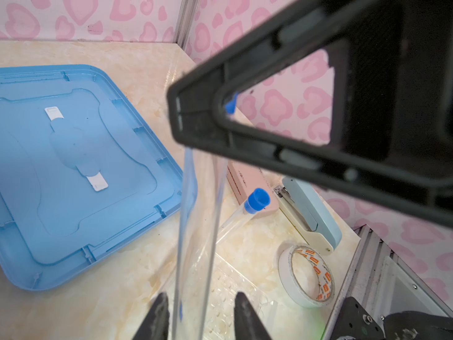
> If I tell someone standing where the camera is to look left of the tape roll to find the blue lid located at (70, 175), is that correct advice?
Yes
> Looking at a see-through print of this image from behind, is the blue lid to the left or right of the tape roll?
Right
